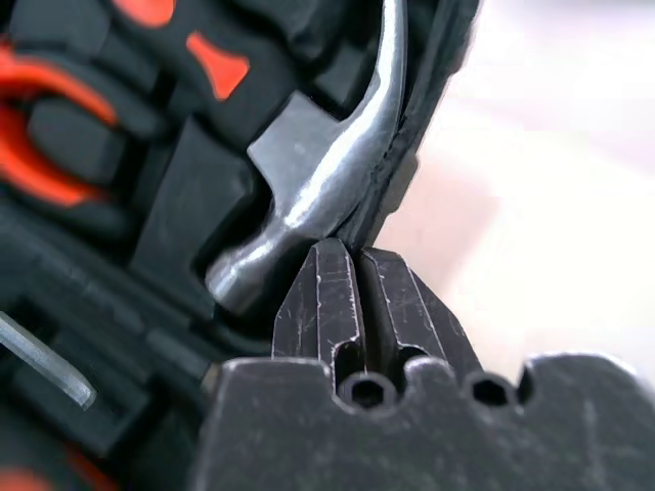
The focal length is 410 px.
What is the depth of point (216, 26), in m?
0.084
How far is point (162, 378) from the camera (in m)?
0.092
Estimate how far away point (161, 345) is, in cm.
9.3
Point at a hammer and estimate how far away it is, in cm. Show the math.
Position in the image: (317, 161)
Edges: (209, 289), (405, 53)
Size in pixels = √((405 - 209)² + (289 - 53)²) = 307 px
True size ≈ 6.9 cm
Distance from the camera = focal length · true size / size in pixels = 410 · 6.9 / 307 = 9.2 cm
